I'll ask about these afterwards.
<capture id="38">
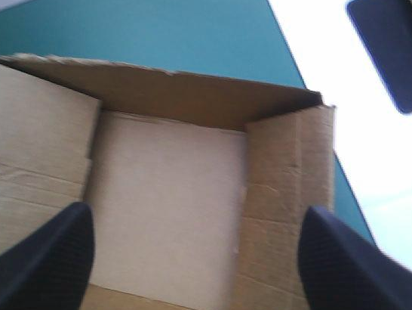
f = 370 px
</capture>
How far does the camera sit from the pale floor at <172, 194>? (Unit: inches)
14.4 in
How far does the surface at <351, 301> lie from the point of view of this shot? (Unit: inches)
3.6 in
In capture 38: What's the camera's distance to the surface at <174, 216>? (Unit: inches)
14.2 in
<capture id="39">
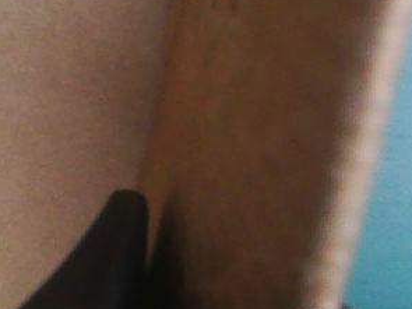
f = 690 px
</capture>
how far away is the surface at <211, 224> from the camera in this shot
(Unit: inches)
4.0 in
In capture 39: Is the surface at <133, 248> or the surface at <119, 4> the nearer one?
the surface at <133, 248>
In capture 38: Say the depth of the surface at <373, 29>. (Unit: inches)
15.6 in
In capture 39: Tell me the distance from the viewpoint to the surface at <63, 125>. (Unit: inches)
6.6 in
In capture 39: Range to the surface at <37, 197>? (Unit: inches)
6.8 in
